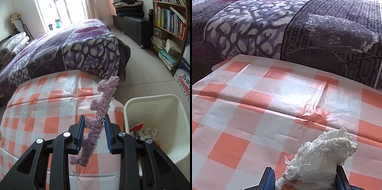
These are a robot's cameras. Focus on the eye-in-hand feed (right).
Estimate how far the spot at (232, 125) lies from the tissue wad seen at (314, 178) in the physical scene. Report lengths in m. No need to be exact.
Around 0.26m
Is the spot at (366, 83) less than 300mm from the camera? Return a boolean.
False
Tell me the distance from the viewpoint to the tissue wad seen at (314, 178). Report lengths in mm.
Around 100mm
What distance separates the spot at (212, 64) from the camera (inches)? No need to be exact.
Around 25in
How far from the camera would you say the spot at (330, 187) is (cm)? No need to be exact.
Around 10cm
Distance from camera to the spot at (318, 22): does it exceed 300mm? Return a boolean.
True
